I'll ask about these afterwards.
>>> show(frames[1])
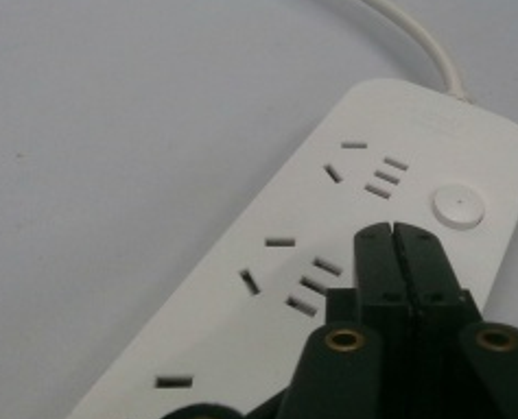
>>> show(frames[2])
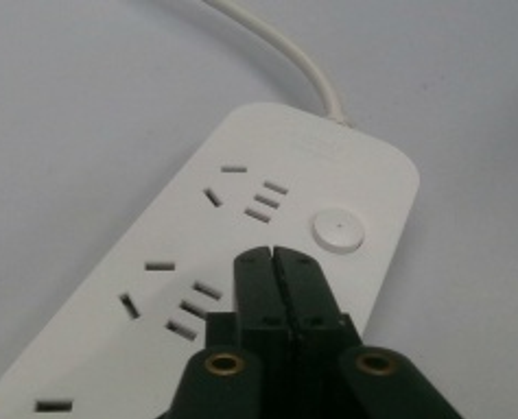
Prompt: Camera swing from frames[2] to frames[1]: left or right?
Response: Left

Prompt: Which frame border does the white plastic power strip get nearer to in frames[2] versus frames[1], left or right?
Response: Left

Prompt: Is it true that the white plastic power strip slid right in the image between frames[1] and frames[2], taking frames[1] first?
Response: No

